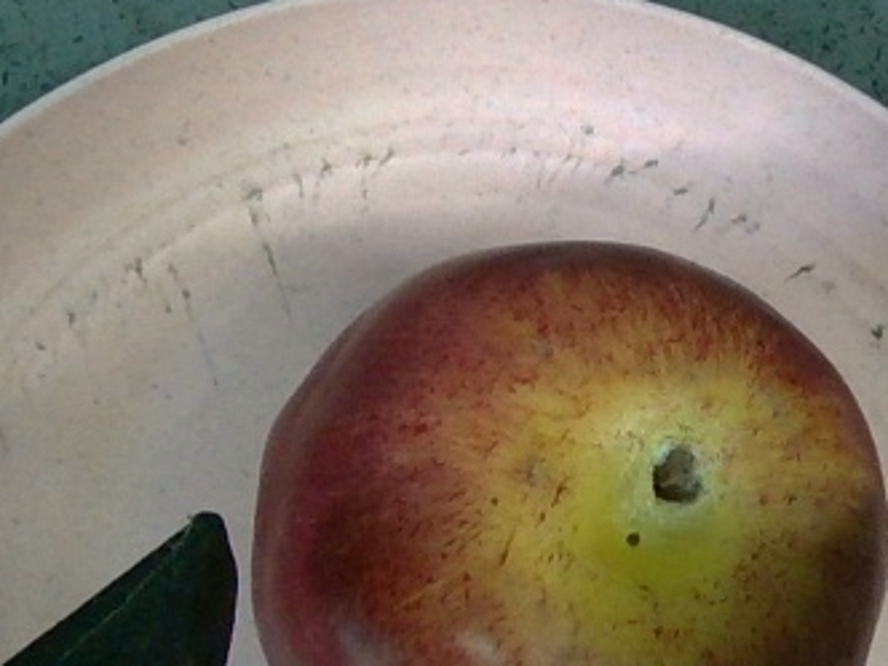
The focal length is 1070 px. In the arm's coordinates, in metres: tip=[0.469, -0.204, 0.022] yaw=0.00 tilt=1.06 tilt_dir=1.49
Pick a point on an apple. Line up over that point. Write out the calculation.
Apple: at (568, 560)
Where the gripper would land: (637, 577)
Offset right in the picture ≈ -0.007 m
Offset up in the picture ≈ 0.001 m
Picture right, in the arm's axes = (cos(yaw), sin(yaw)) = (cos(0.00), sin(0.00)) = (1.000, 0.000)
Picture up, in the arm's axes = (-sin(yaw), cos(yaw)) = (0.000, 1.000)
Move = offset right * picture right + offset up * picture up = -0.007 * (1.000, 0.000) + 0.001 * (0.000, 1.000) = (-0.007, 0.001) m
Target = tip + move = (0.469, -0.204) + (-0.007, 0.001) = (0.462, -0.203) m
Length of the move = sqrt((-0.007)^2 + 0.001^2) = 0.007 m
Already lined up (within 0.02 m)? 0.007 < 0.02, so yes
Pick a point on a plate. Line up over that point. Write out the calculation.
Plate: at (52, 362)
Where the gripper would land: (637, 577)
Offset right in the picture ≈ -0.082 m
Offset up in the picture ≈ 0.051 m
Picture right, in the arm's axes = (cos(yaw), sin(yaw)) = (cos(0.00), sin(0.00)) = (1.000, 0.000)
Picture up, in the arm's axes = (-sin(yaw), cos(yaw)) = (0.000, 1.000)
Move = offset right * picture right + offset up * picture up = -0.082 * (1.000, 0.000) + 0.051 * (0.000, 1.000) = (-0.082, 0.051) m
Target = tip + move = (0.469, -0.204) + (-0.082, 0.051) = (0.387, -0.153) m
Length of the move = sqrt((-0.082)^2 + 0.051^2) = 0.097 m
Already lined up (within 0.02 m)? 0.097 >= 0.02, so no
